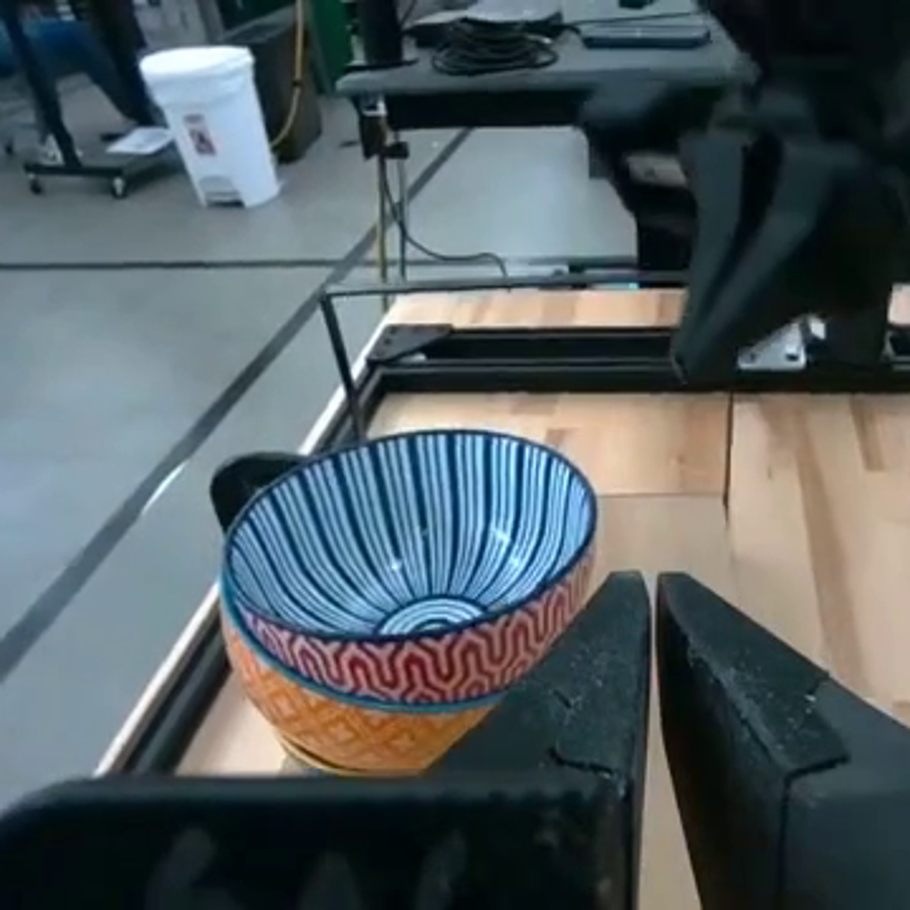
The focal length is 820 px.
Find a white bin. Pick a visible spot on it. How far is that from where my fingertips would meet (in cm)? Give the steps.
Where the fingertips would meet: at (652, 606), depth ≈ 11.0 cm
White bin: at (228, 127), depth ≈ 341.2 cm
Forward = object depth - fingertip depth = 341.2 - 11.0 = 330.2 cm
Right of the fingertips ≈ -146.7 cm
Down from the fingertips ≈ -142.6 cm
Distance = √(forward² + right² + down²) = √(330.2² + (-146.7)² + (-142.6)²) = 388.4 cm
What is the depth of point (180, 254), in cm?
324.8
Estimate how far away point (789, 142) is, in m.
0.266
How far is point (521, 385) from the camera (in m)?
0.649
